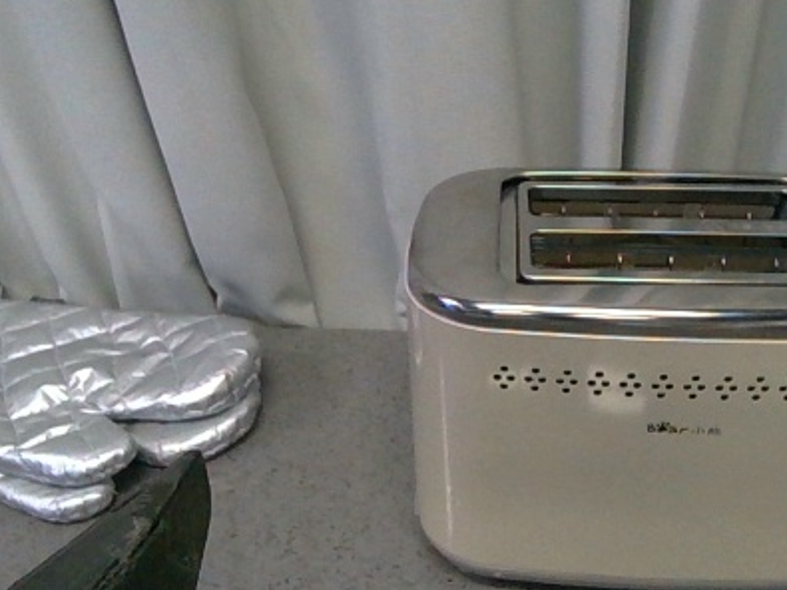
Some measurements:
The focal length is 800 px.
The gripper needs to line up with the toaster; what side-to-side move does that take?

right 84 mm

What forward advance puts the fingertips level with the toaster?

195 mm

